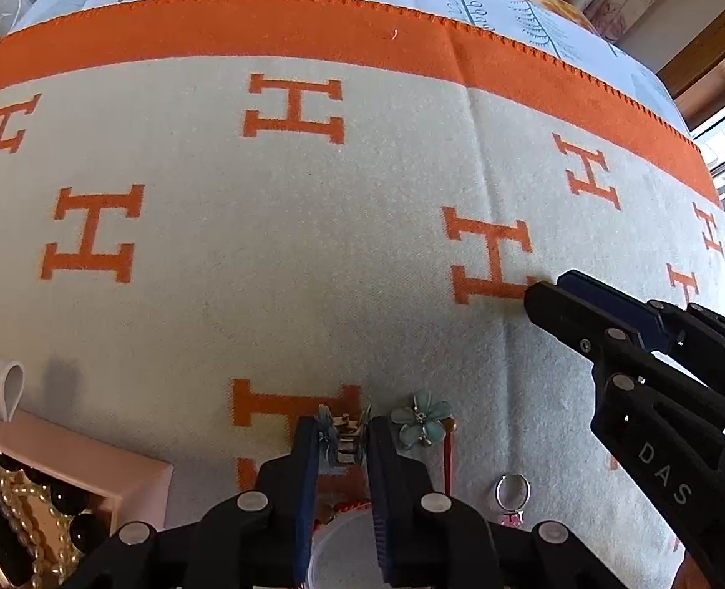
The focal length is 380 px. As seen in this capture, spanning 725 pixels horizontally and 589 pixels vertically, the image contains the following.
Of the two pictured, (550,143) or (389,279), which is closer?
(389,279)

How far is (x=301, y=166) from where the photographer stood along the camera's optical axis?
15.5 cm

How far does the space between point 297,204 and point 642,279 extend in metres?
0.200

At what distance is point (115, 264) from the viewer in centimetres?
12.8

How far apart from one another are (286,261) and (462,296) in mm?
72

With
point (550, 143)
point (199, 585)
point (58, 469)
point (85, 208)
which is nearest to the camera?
point (199, 585)

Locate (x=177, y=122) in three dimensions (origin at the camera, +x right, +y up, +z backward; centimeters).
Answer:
(-8.3, 8.2, -15.0)

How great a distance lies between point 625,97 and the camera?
0.251 meters

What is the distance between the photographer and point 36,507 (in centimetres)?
9.1

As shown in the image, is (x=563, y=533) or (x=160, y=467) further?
(x=160, y=467)

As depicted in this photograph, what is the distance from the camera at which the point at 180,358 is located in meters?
0.125

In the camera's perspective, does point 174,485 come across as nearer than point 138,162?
Yes

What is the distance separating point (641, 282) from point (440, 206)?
138mm

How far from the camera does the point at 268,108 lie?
0.529ft

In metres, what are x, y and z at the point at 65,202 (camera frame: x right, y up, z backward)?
(-0.129, 0.045, -0.129)

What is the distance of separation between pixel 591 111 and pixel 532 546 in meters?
0.282

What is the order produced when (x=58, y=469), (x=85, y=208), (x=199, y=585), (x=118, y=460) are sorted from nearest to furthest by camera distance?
1. (x=199, y=585)
2. (x=58, y=469)
3. (x=118, y=460)
4. (x=85, y=208)

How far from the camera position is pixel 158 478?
9.8 centimetres

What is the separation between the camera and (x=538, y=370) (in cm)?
15.4

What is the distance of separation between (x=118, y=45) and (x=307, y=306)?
0.653 feet

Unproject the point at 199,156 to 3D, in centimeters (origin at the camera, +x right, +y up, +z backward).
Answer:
(-6.9, 6.1, -14.7)

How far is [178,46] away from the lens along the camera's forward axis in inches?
6.47

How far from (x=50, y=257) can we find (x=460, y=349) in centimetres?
17.5
